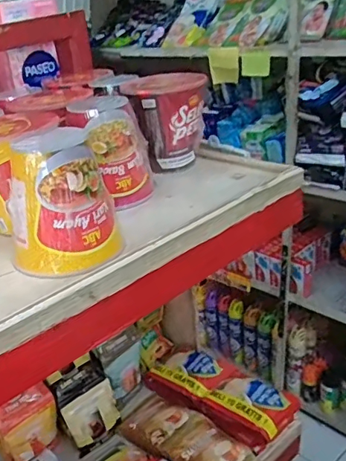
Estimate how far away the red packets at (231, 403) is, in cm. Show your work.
Edges: (162, 359), (285, 428)
Physical span ≈ 22.0 cm
Apparent span = √((285 - 162)² + (428 - 359)²) = 141 px
Focal length ≈ 500 px
Distance = focal length × physical span / apparent span = 500 × 22.0 / 141 = 78.0 cm
